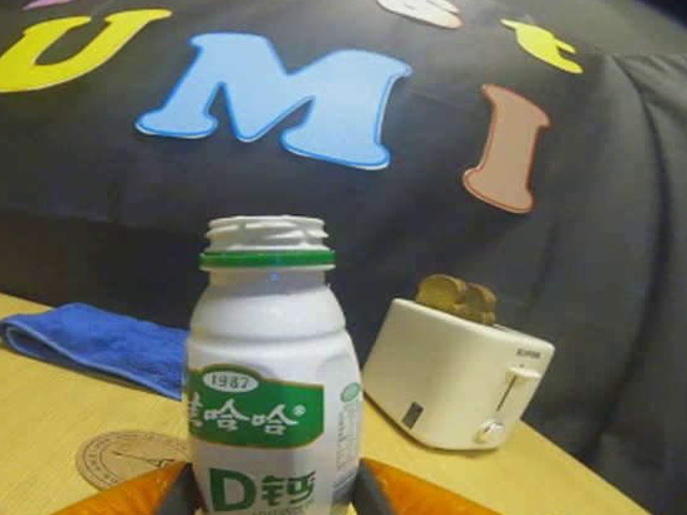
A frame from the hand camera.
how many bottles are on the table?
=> just one
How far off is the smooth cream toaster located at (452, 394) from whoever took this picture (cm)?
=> about 33.8 cm
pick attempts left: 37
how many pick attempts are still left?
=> there are 37 pick attempts left.
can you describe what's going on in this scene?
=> an open white bottle with a green label stands between orange gripper fingers at a light wooden table. a cream toaster with brown slices sticking out is to the right, and a blue cloth lies to the left. behind it all is a black fabric backdrop with big colorful letters on it.
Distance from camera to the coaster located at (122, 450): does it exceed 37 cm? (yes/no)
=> no
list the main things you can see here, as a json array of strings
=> ["white bottle", "toy-like toaster", "blue cloth", "round brown disc", "colorful letters", "black fabric backdrop", "wooden table", "orange gripper fingers"]
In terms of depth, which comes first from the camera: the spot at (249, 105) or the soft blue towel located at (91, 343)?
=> the soft blue towel located at (91, 343)
